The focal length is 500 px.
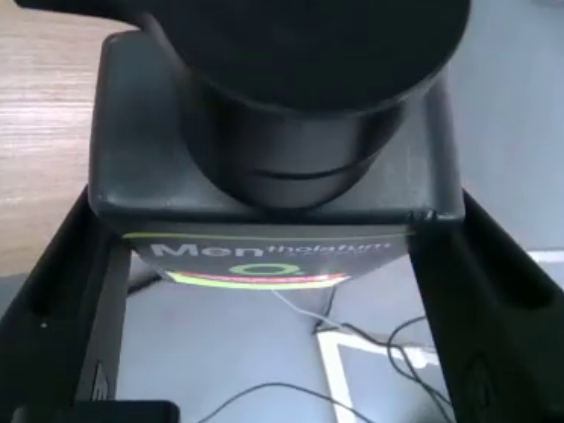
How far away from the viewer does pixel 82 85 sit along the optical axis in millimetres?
425

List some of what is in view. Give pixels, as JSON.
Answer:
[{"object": "round black cap", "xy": [267, 53]}]

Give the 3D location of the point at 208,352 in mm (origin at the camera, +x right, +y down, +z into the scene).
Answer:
(-177, 333, 1173)

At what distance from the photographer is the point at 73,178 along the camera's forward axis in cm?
41.3

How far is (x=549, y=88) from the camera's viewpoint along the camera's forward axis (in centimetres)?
173.6

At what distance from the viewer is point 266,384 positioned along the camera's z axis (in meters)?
1.242

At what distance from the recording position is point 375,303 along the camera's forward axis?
1407mm

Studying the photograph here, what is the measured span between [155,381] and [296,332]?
38.5 centimetres

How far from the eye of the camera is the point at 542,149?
65.87 inches

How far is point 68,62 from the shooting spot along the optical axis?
16.55 inches

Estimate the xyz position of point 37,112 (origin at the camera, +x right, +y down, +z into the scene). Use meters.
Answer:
(-0.211, -0.085, 0.401)

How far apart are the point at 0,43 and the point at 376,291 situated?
3.923 ft

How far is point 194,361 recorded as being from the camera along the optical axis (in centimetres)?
115.3

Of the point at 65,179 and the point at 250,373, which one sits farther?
the point at 250,373

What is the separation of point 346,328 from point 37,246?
41.11 inches

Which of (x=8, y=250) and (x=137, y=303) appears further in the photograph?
(x=137, y=303)

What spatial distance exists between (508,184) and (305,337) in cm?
83.6

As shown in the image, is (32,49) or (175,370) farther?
(175,370)
